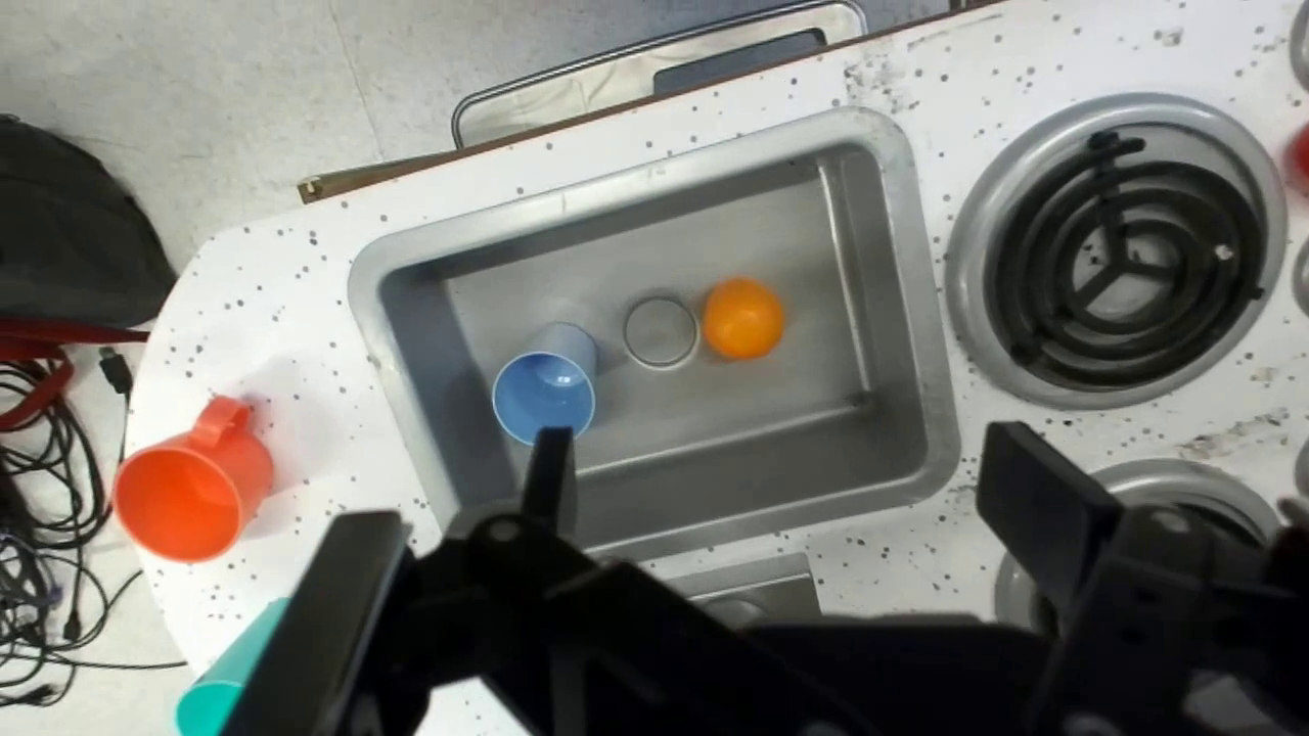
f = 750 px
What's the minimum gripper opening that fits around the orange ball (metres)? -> 0.039 m
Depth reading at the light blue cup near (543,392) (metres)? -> 0.366 m
